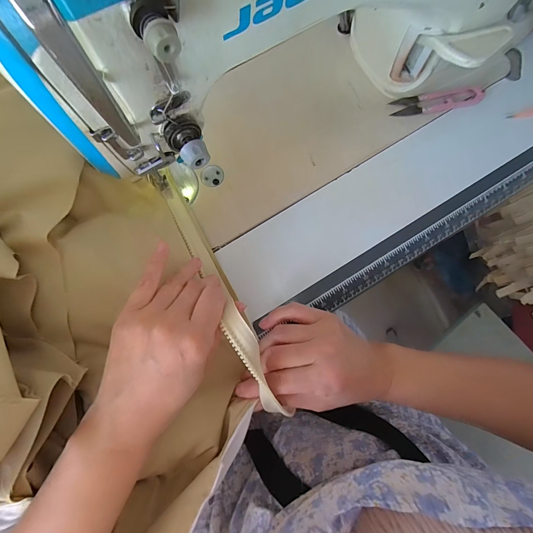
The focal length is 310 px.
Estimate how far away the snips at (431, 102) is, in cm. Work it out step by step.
Edge pixels: (388, 105), (485, 93)
Actual span ≈ 10.7 cm
Apparent span = √((485 - 388)² + (105 - 93)²) = 98 px
Distance = focal length × actual span / apparent span = 310 × 10.7 / 98 = 33.8 cm
